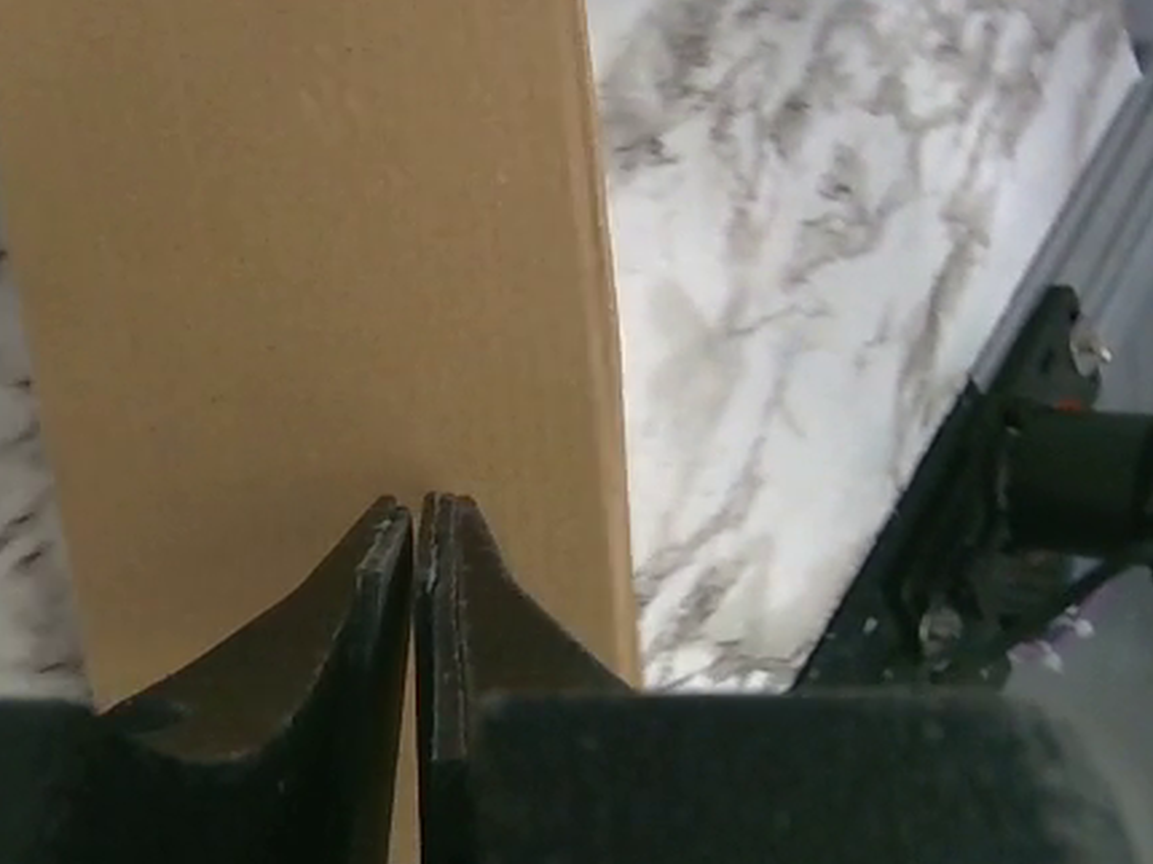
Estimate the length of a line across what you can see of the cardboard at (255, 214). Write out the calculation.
True size: about 9.0 cm
Endpoints: (10, 239), (599, 180)
Size in the image = sqrt((599 - 10)^2 + (239 - 180)^2) = 592 px
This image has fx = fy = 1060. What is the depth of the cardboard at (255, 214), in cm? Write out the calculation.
Distance = focal length * true size / size in the image = 1060 * 9.0 / 592 = 16.1 cm
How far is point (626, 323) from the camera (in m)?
0.31
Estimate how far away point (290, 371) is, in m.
0.16
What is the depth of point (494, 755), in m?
0.03
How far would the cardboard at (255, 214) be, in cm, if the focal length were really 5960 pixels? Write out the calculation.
Distance = focal length * true size / size in the image = 5960 * 9.0 / 592 = 90.6 cm
